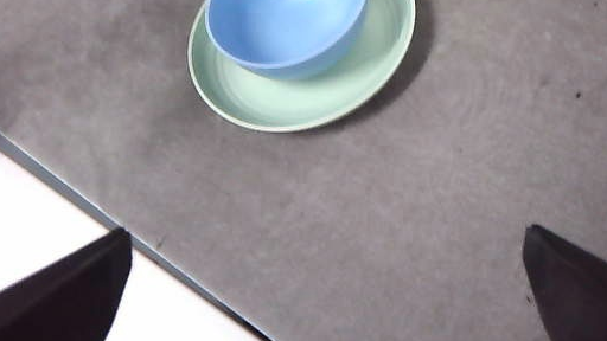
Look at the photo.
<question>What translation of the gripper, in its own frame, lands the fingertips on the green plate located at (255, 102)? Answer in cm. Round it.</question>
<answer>Left by 6 cm / down by 8 cm / forward by 32 cm</answer>
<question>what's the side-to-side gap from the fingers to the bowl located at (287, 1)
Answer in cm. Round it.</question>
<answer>Left by 4 cm</answer>
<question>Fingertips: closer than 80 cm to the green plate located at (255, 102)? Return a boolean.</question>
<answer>True</answer>
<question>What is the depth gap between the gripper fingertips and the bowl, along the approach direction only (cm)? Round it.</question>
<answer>38 cm</answer>
